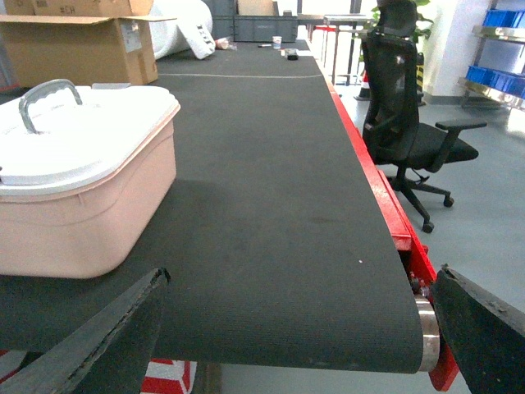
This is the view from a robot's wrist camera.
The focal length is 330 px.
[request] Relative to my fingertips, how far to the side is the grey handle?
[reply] left by 29.0 cm
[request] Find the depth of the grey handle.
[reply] 40.4 cm
